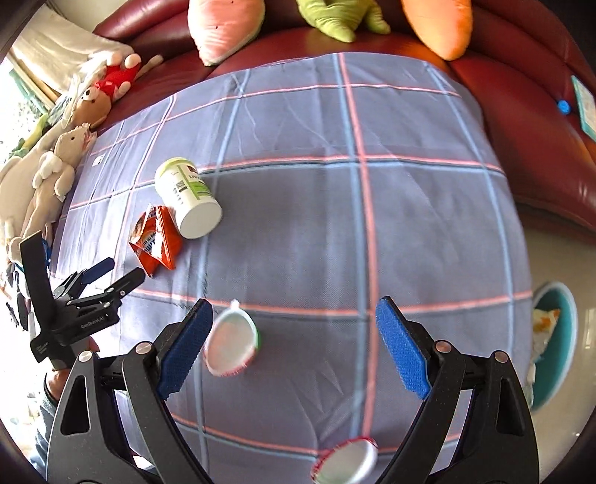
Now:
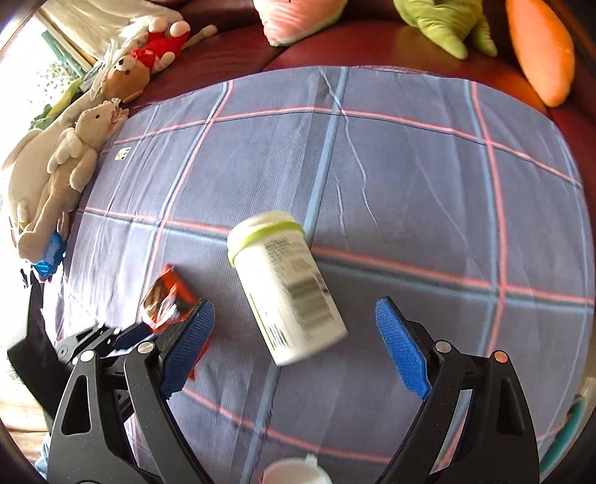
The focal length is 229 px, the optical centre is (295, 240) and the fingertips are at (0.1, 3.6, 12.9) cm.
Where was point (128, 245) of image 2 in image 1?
[108, 212]
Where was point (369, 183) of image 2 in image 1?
[257, 126]
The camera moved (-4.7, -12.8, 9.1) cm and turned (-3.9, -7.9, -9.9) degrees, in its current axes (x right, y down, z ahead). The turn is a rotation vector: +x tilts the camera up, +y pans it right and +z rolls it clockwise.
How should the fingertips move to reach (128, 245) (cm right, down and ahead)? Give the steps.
Same point in image 1: (108, 212)
Lens distortion: too large to triangulate
Depth by eye ≈ 24.4 cm
Right of the camera ≈ -22.1 cm
Down from the camera ≈ 0.8 cm
Offset = (right, down, depth) − fingertips = (-22.1, 0.8, 24.4) − (0.1, 3.6, 12.9) = (-22.2, -2.8, 11.5) cm
Between the fingers? no
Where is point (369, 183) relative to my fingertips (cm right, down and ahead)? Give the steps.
Same point in image 1: (257, 126)
Lens distortion: too large to triangulate
Depth by eye ≈ 18.2 cm
Right of the camera ≈ 6.3 cm
Down from the camera ≈ -4.8 cm
Offset = (right, down, depth) − fingertips = (6.3, -4.8, 18.2) − (0.1, 3.6, 12.9) = (6.2, -8.4, 5.3) cm
Between the fingers? no
